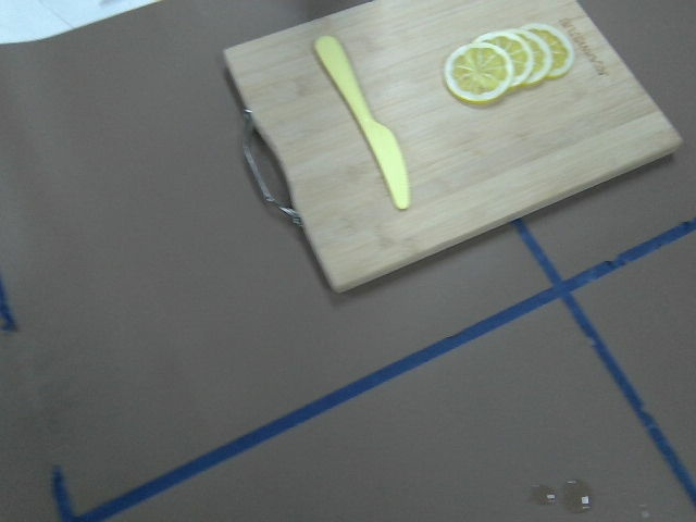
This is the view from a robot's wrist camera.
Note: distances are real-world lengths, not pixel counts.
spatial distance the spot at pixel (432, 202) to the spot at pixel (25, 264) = 34.8 cm
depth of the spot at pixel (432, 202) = 41.4 cm
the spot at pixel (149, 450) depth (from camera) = 37.8 cm
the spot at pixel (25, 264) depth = 43.0 cm
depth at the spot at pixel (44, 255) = 43.4 cm
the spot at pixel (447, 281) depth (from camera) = 41.4 cm
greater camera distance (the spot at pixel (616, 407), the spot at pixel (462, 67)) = the spot at pixel (462, 67)
